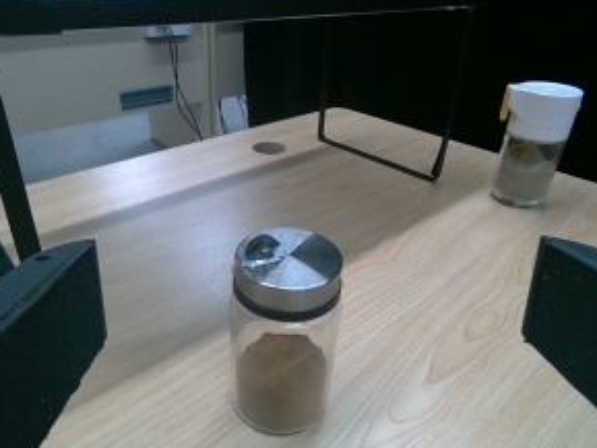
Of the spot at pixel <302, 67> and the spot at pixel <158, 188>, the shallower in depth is the spot at pixel <158, 188>.
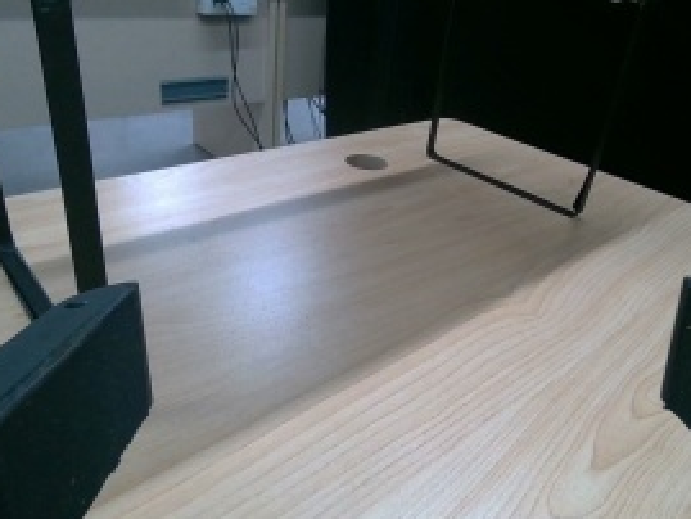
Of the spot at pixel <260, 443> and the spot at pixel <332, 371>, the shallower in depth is the spot at pixel <260, 443>.
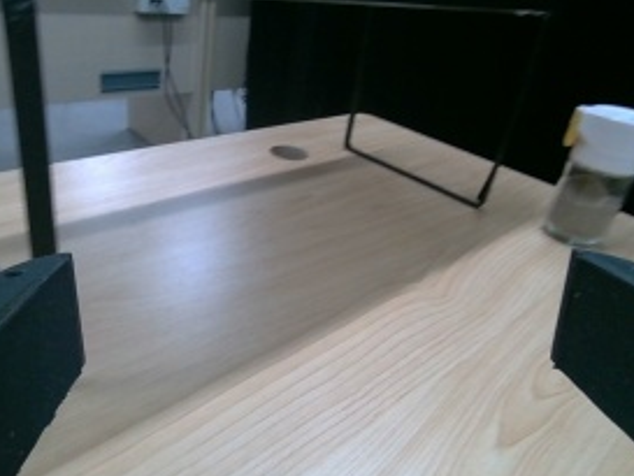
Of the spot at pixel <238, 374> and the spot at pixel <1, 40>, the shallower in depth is the spot at pixel <238, 374>.
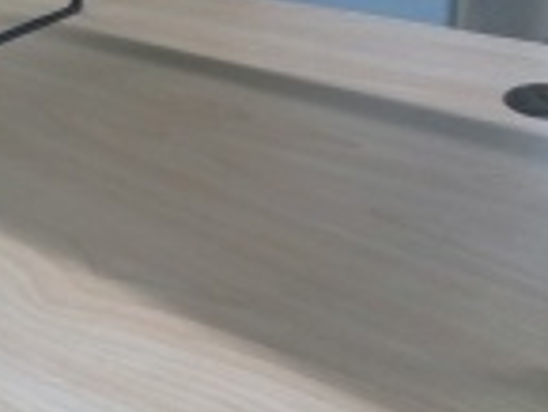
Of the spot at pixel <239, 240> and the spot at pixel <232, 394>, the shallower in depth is the spot at pixel <232, 394>.
